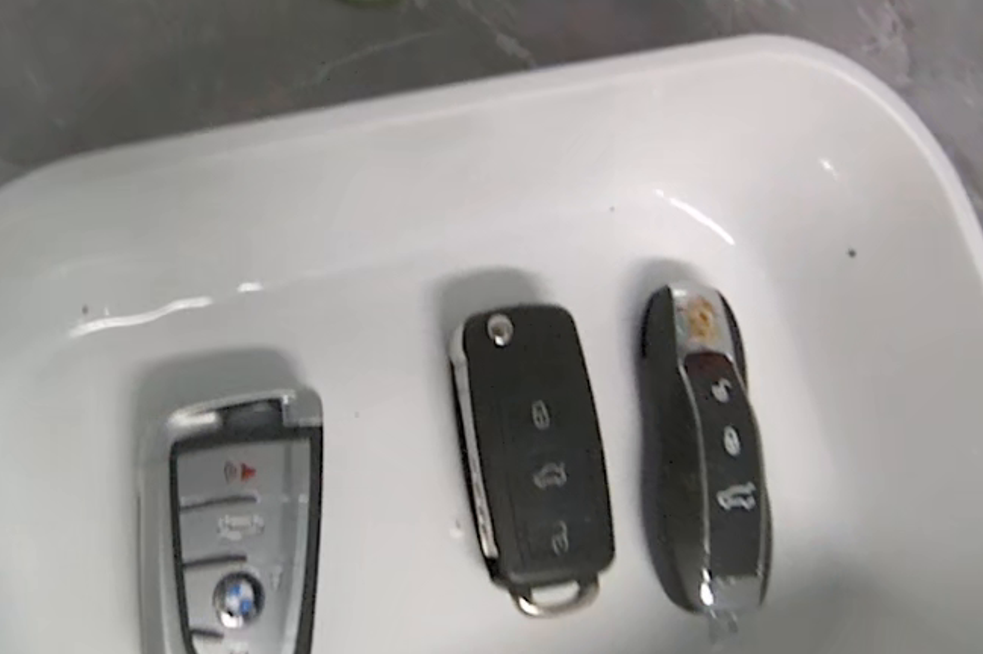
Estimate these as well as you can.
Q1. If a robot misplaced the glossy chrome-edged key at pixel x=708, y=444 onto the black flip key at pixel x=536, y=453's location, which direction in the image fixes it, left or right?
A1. right

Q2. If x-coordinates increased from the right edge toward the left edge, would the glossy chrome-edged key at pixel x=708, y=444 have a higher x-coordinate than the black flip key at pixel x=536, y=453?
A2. no

